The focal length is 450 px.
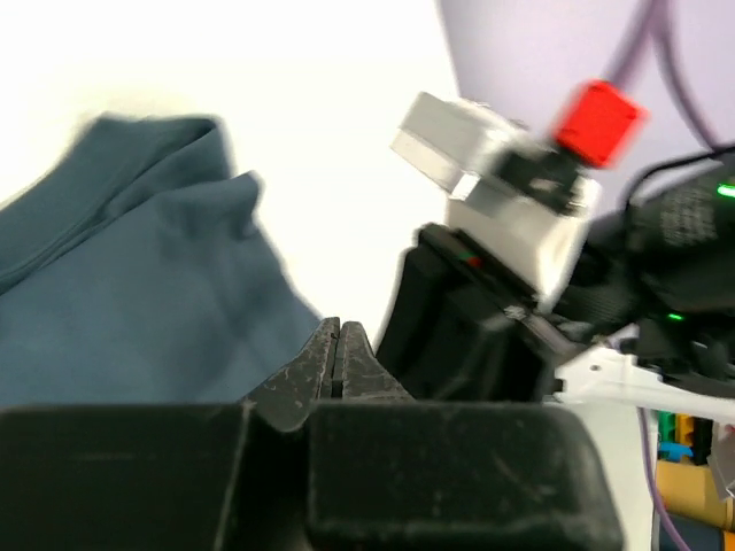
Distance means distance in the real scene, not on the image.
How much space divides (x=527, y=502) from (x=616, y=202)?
28.71 inches

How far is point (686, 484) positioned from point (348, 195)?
291.8cm

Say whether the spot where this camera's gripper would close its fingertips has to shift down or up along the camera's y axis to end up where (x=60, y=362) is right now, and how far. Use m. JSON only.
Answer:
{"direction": "down", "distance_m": 0.020}

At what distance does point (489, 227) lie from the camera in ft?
0.546

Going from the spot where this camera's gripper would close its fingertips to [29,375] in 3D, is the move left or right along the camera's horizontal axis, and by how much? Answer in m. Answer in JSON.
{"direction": "left", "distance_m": 0.135}

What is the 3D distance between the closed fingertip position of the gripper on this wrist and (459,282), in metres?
0.052

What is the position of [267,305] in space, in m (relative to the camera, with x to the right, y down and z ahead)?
(-0.062, 0.017, 0.302)

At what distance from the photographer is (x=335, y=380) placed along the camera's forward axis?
9.3 cm

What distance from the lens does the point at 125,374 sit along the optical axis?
227 millimetres

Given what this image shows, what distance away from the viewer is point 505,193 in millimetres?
144

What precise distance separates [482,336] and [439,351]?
2.4cm

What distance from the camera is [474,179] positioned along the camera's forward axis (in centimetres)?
13.4

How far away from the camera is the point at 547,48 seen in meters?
0.568

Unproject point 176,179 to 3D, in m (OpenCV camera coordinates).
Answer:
(-0.107, -0.059, 0.263)

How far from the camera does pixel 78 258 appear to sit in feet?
0.687

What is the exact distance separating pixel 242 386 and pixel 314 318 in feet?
0.239

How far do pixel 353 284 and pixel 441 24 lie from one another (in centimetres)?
37.1

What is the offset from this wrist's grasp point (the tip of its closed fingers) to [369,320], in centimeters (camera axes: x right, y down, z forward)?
(1.6, 2.4, 29.9)

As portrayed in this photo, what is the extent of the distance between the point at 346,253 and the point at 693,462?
10.359 feet

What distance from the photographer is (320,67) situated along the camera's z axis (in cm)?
37.9

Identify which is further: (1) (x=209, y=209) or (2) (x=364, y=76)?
(2) (x=364, y=76)

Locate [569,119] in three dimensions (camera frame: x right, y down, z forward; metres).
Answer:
(0.064, -0.048, 0.135)

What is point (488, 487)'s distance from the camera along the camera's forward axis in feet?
0.102

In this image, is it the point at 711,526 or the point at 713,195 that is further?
the point at 711,526

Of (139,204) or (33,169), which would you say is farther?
(139,204)

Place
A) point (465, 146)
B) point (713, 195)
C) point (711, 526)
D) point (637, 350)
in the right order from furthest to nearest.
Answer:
point (711, 526)
point (637, 350)
point (713, 195)
point (465, 146)

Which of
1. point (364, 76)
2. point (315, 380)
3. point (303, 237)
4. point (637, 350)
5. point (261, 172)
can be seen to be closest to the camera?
point (315, 380)
